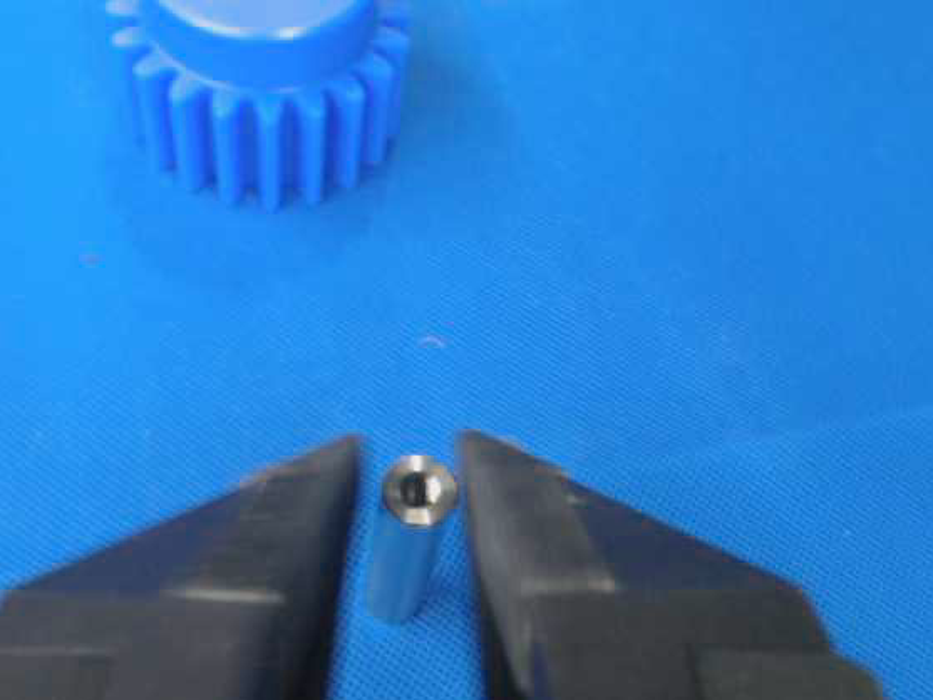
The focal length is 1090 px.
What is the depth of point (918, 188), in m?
0.28
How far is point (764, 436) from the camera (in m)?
0.23
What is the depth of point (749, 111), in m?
0.28
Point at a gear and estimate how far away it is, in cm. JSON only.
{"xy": [268, 99], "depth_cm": 22.4}
